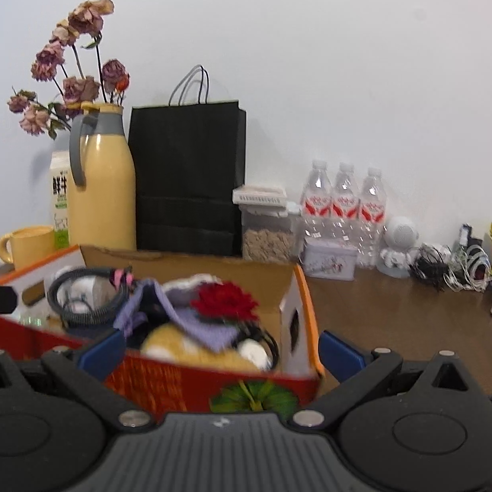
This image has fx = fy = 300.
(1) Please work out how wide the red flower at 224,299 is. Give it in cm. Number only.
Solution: 3.4
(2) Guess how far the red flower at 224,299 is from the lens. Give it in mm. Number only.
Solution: 248
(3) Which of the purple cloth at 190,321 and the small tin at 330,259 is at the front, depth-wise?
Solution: purple cloth
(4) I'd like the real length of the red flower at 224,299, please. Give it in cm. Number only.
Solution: 5.3
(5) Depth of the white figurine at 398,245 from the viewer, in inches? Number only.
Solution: 22.3
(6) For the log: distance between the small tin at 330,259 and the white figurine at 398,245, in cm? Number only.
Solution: 18.4
